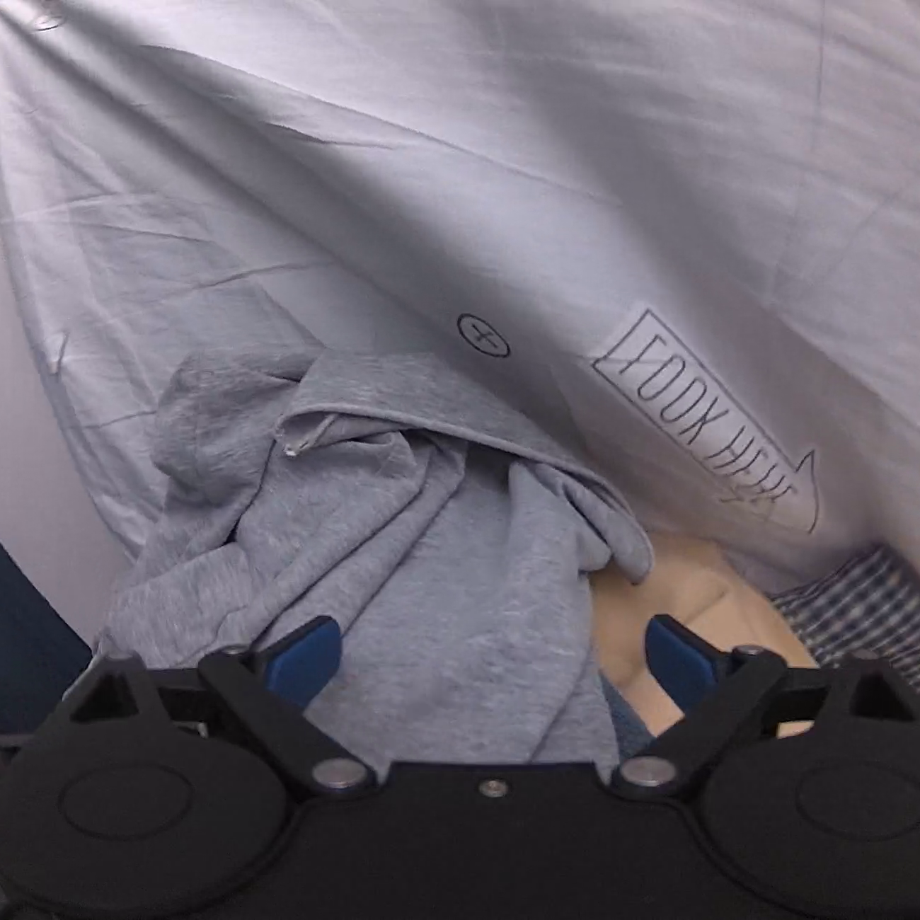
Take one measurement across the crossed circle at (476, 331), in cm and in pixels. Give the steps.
Real size: about 3.0 cm
Edges: (458, 317), (507, 356)
Apparent size = sqrt((507 - 458)^2 + (356 - 317)^2) = 63 px
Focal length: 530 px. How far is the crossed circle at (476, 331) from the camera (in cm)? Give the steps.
Distance = focal length * real size / apparent size = 530 * 3.0 / 63 = 25.2 cm
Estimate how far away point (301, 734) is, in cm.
6.3
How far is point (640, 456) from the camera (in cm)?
25.1
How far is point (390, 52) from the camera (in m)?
0.162
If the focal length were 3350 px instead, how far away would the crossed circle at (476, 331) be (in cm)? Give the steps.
Distance = focal length * real size / apparent size = 3350 * 3.0 / 63 = 159.5 cm
